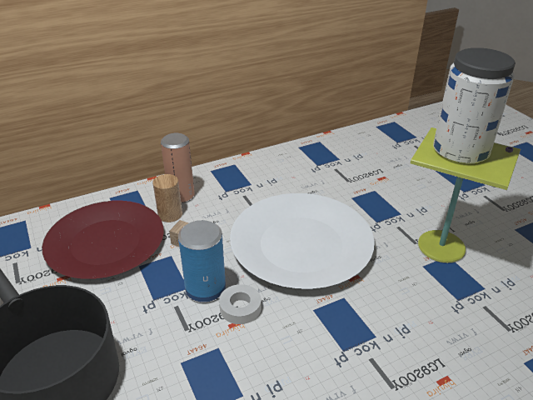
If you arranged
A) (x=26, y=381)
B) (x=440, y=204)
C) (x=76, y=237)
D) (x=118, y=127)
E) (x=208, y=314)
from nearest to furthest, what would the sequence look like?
(x=26, y=381)
(x=208, y=314)
(x=76, y=237)
(x=440, y=204)
(x=118, y=127)

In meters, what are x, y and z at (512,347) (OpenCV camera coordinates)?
(0.360, 0.216, 0.765)

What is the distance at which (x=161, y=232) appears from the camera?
3.100ft

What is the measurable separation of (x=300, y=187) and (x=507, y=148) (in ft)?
1.345

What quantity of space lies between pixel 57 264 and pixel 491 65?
29.18 inches

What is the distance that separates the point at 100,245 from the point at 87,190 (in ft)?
1.620

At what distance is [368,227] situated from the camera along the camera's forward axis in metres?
0.946

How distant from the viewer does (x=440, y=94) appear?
2954 mm

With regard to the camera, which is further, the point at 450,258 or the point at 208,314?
the point at 450,258

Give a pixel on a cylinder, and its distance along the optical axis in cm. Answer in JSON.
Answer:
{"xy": [167, 197], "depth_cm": 95.8}

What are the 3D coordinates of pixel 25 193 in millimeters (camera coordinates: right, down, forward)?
(-604, -16, 1310)

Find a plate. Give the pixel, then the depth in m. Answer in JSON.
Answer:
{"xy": [102, 239], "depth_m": 0.948}

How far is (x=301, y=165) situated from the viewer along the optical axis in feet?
3.774

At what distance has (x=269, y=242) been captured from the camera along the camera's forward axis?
37.13 inches

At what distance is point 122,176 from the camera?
1409 mm

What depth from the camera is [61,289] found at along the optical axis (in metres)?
0.735

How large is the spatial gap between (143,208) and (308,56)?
72.0 cm

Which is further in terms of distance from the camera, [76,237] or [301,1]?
[301,1]

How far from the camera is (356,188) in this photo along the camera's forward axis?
1081mm
